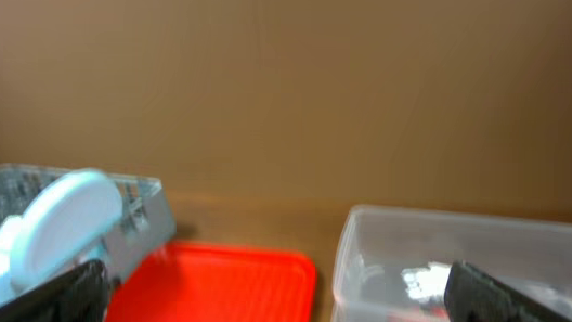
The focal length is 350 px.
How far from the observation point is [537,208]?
647mm

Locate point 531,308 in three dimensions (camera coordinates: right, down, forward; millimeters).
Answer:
(47, 28, 69)

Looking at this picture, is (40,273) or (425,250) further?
(425,250)

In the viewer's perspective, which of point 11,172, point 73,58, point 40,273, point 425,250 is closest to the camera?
point 40,273

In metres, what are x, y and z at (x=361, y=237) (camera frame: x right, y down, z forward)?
(0.112, 0.114, 0.530)

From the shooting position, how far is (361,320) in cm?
38.4

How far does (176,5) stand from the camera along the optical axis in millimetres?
624

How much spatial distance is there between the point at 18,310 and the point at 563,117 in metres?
0.72

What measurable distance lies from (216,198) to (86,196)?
32.8 centimetres

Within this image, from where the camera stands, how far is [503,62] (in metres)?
0.56

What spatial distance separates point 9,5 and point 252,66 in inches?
21.12

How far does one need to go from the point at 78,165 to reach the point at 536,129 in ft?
3.21

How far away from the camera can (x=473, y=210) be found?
2.173ft

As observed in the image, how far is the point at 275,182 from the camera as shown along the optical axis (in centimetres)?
75.4

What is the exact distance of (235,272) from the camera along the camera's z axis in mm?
567

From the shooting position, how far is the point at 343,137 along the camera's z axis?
672mm

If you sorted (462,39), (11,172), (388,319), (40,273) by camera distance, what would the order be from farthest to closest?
(11,172) → (462,39) → (40,273) → (388,319)

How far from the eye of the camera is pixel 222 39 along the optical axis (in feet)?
2.08

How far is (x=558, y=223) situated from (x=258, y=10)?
62.9 centimetres

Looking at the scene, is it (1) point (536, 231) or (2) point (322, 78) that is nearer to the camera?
(1) point (536, 231)

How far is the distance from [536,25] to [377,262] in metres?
0.43

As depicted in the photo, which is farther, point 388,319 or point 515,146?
point 515,146

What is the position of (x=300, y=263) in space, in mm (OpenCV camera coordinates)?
(23, 163, 564)
